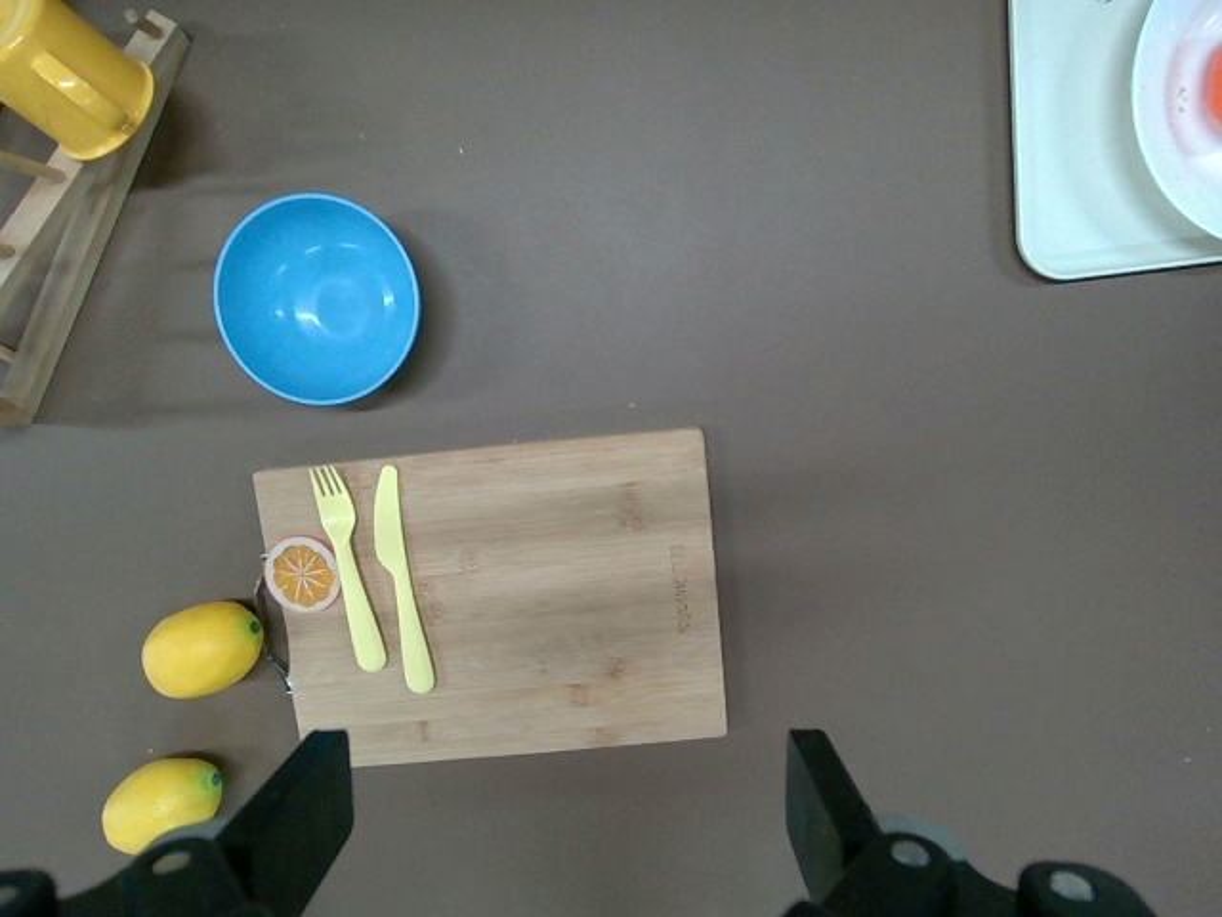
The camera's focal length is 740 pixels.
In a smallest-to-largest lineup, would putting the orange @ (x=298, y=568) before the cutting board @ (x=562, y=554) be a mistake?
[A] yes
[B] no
B
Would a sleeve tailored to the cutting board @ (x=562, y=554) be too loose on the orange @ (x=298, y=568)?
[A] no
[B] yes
B
